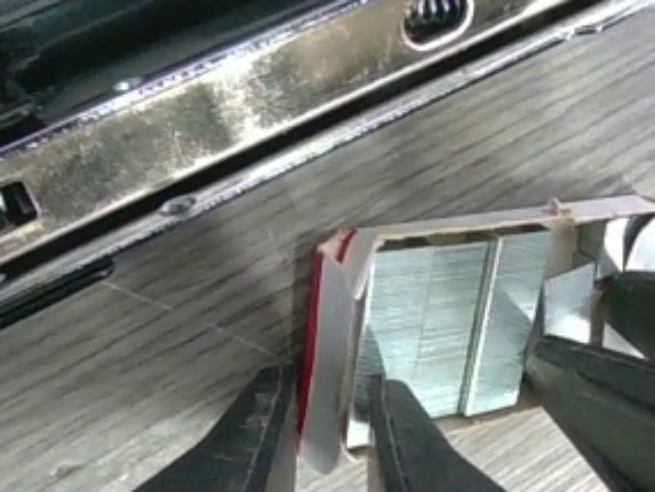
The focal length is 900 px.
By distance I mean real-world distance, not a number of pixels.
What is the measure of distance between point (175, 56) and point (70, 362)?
5.5 centimetres

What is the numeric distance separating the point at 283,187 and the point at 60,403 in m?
0.05

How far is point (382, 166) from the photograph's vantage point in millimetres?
145

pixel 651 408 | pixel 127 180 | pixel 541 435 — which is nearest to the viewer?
pixel 127 180

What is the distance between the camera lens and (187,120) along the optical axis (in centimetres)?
9.6

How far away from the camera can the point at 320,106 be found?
103 millimetres

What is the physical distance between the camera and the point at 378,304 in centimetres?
14.8

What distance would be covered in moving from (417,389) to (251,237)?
4.3 centimetres

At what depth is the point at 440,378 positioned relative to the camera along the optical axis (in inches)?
6.29

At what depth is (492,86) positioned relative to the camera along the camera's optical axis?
0.15m

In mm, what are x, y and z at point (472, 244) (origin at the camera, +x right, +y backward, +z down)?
(24, -151, 0)

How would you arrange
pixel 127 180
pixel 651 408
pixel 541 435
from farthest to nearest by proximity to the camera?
pixel 541 435
pixel 651 408
pixel 127 180

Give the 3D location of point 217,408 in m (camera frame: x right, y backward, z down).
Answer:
(-0.018, -0.146, 0.026)

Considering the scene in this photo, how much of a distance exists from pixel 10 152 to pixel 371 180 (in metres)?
0.07

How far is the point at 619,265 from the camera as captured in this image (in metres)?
0.17

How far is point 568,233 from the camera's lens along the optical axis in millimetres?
163

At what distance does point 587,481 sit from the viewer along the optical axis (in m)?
0.20

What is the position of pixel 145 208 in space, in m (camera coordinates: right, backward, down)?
(-0.020, -0.098, -0.004)

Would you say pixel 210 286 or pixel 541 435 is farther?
pixel 541 435

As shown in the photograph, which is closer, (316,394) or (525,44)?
(525,44)

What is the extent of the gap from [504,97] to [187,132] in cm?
7.2

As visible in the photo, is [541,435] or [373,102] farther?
[541,435]

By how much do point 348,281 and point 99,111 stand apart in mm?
61
